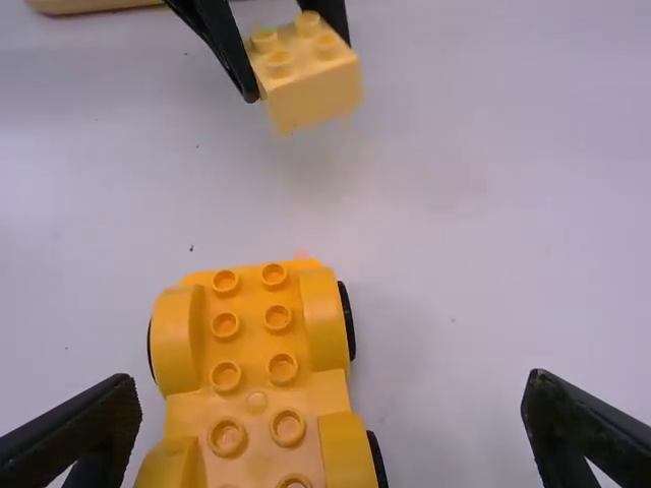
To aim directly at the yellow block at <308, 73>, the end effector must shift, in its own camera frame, up.
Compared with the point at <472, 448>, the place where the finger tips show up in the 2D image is higher.
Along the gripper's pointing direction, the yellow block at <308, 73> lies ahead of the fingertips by 7.2 centimeters.
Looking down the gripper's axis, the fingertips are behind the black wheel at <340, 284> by 4.1 centimeters.
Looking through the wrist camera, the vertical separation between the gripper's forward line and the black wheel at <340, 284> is 0.6 centimeters up.
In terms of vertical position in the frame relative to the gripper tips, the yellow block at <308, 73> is further up.
